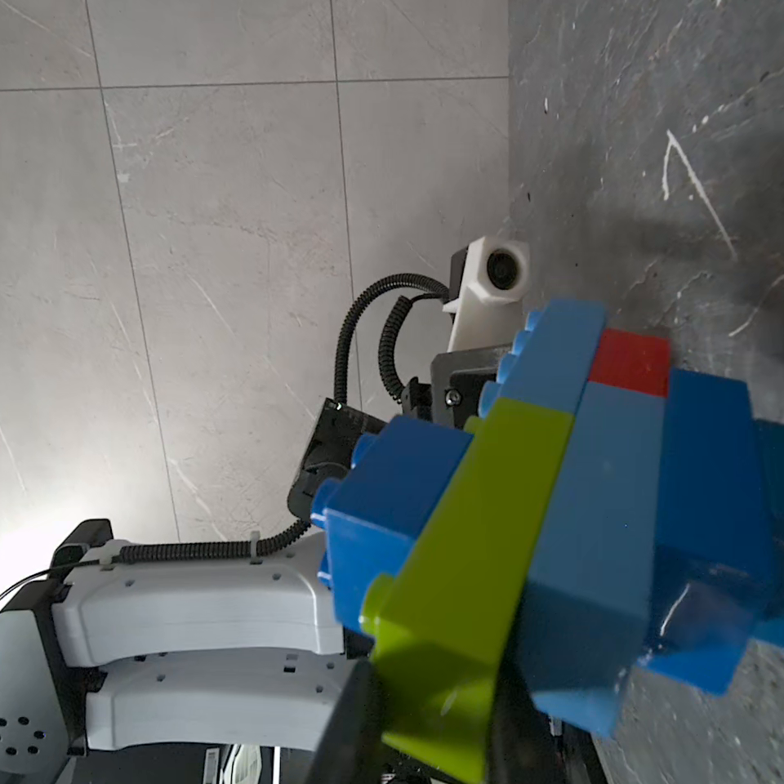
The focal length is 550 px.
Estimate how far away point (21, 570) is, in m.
0.680
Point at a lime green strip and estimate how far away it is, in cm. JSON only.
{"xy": [469, 585], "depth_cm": 8.2}
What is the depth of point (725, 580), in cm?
9.2
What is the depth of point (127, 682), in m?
0.359
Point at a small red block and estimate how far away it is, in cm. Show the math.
Pixel: (630, 365)
Opposite edges: (596, 353), (669, 370)
Span in pixels = sqrt((669 - 596)^2 + (370 - 353)^2) = 75 px
Physical span: about 1.8 cm
Distance = focal length * physical span / span in pixels = 550 * 1.8 / 75 = 13.2 cm
